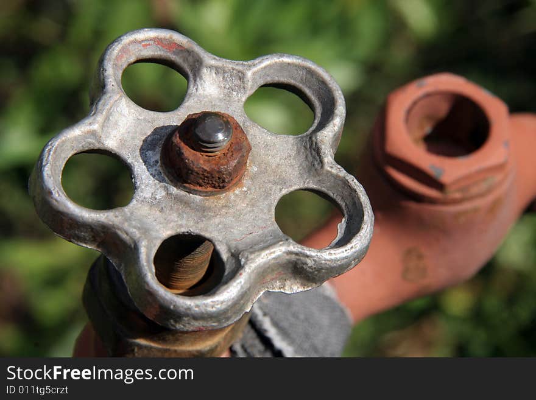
Does the rusty hex nut located at (443, 139) measure less than 20 mm from side to side? (Y/N) N.
closest to cam between the metal valve handwheel and the pipe opening located at (447, 124)? The metal valve handwheel.
For a two-finger grasp, how wide is the pipe opening located at (447, 124)? 21 mm.
Ignore everything else; how wide is the metal valve handwheel? 59 mm.
In three-dimensional space, how far apart are the rusty hex nut located at (443, 139) and the metal valve handwheel located at (193, 185)? 109 mm.
camera to the rusty hex nut located at (443, 139) distance pls 277 mm.
